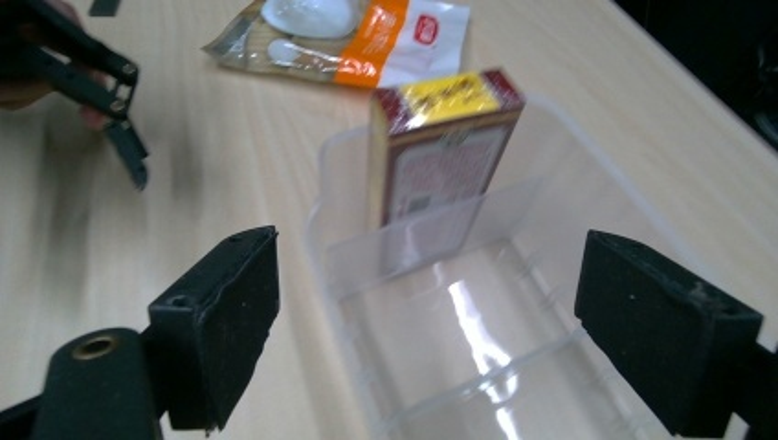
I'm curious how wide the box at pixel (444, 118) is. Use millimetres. 63
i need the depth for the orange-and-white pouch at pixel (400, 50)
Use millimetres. 350
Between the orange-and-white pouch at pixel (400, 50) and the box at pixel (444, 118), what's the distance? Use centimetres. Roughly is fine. 23
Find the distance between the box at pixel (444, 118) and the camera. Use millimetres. 151
